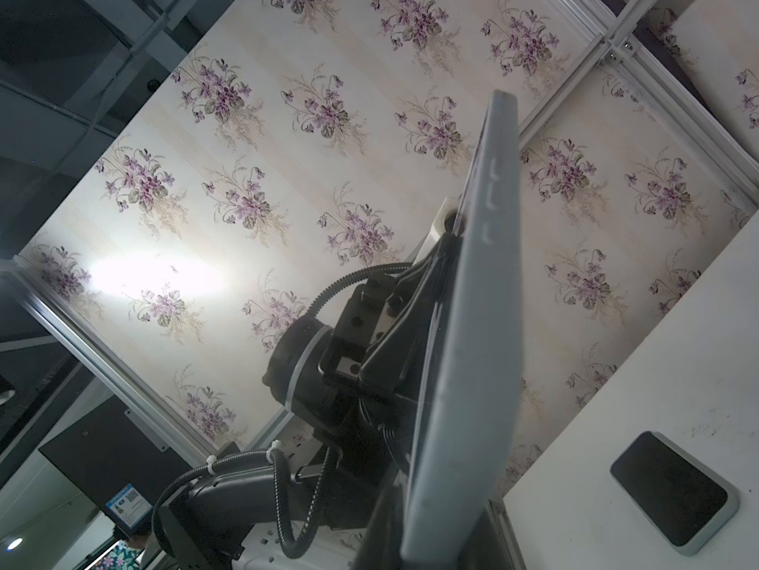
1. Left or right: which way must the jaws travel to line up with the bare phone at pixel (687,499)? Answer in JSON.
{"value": "right"}
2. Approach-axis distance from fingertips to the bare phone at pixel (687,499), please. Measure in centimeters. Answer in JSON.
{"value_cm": 18.1}
